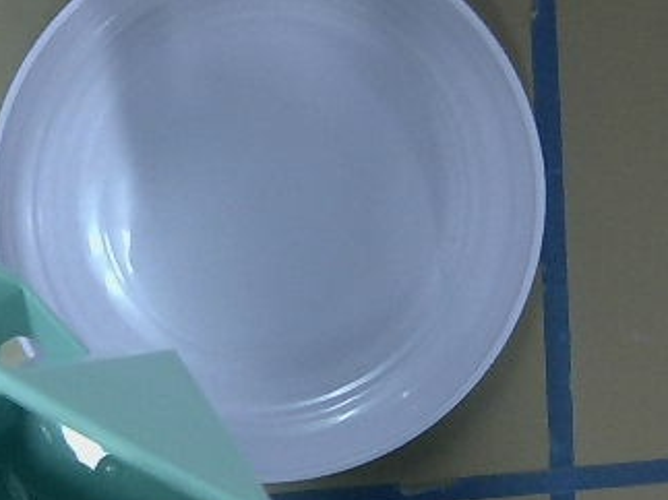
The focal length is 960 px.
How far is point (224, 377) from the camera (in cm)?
37.2
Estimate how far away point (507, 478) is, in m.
0.384
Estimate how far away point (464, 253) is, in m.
0.363
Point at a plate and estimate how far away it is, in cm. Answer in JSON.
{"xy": [263, 168], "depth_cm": 36.4}
